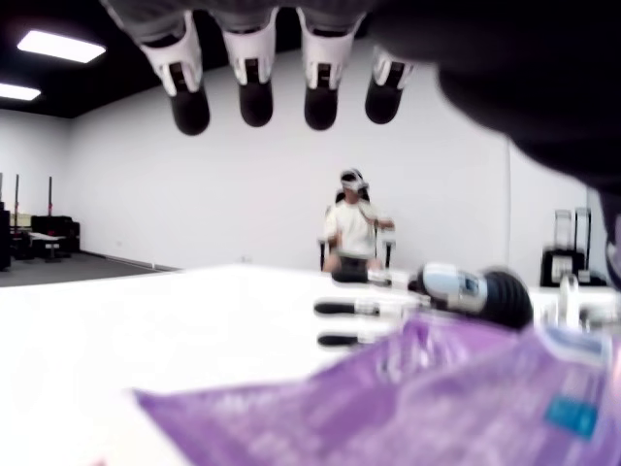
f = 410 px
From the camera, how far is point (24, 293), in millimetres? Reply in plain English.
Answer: It's about 459mm away.
